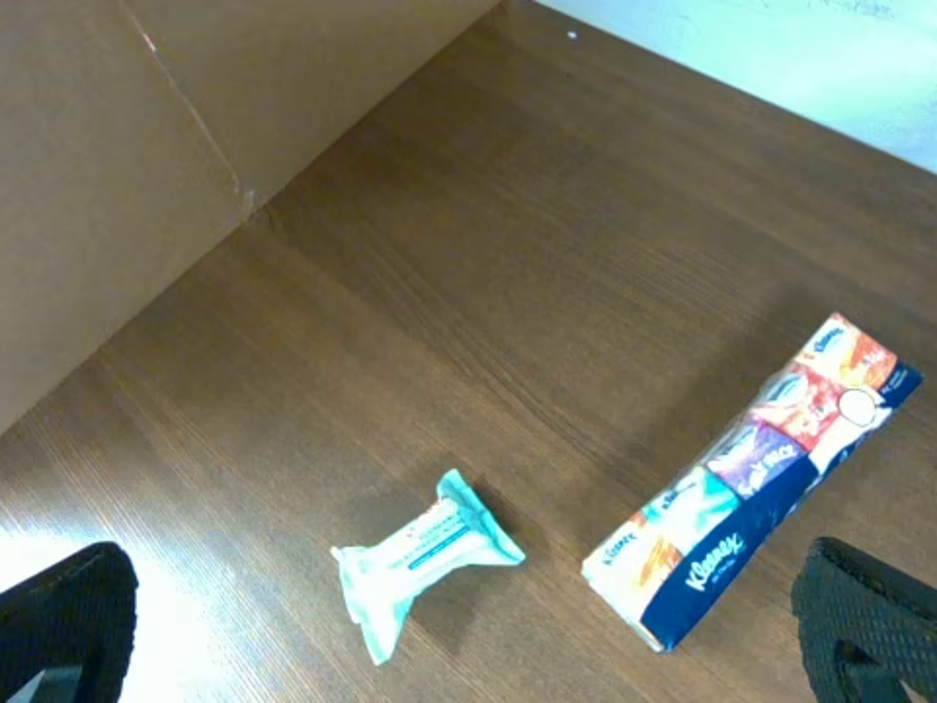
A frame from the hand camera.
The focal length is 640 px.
1. I need the approach-axis distance from the fingertips to the teal wipes packet at 451,537. (in millimeters)
266
2. How far forward must the end effector still travel before its fingertips draw even with the long Kleenex tissue pack at 664,565, in millimeters?
232
3. so is the long Kleenex tissue pack at 664,565 left of the tool tip or what
no
